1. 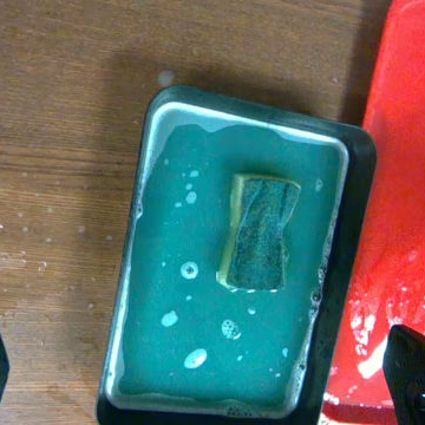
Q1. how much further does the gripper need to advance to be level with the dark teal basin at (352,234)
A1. 218 mm

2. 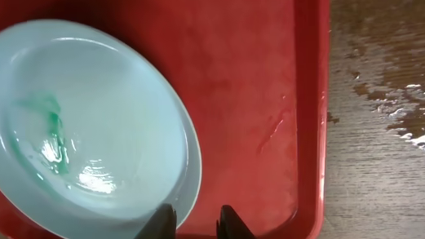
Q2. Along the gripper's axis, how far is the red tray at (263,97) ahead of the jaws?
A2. 94 mm

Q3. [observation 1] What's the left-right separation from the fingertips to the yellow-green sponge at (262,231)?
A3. right: 52 mm

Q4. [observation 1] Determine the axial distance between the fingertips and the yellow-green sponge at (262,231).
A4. 207 mm

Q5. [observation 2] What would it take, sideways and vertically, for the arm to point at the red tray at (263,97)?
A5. right: 45 mm; up: 13 mm

